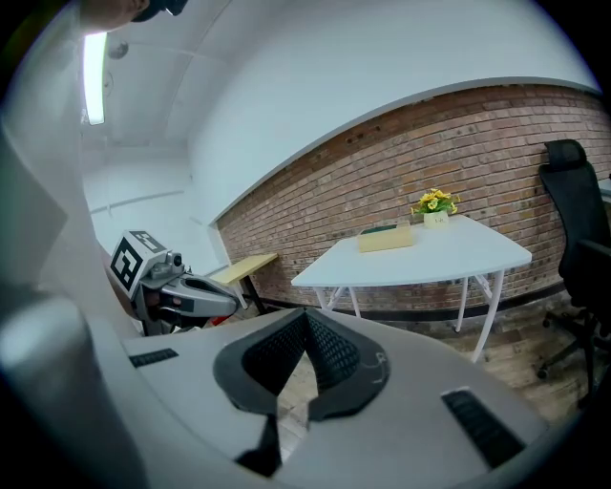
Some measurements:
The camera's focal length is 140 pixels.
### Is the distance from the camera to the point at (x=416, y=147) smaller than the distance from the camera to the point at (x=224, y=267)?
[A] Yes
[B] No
A

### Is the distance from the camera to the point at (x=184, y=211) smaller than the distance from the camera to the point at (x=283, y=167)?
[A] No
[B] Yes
A

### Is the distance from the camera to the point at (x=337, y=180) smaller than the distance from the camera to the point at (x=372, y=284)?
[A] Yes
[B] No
B

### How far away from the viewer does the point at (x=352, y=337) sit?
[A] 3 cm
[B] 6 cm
B

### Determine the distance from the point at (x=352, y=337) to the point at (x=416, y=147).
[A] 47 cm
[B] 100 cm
B

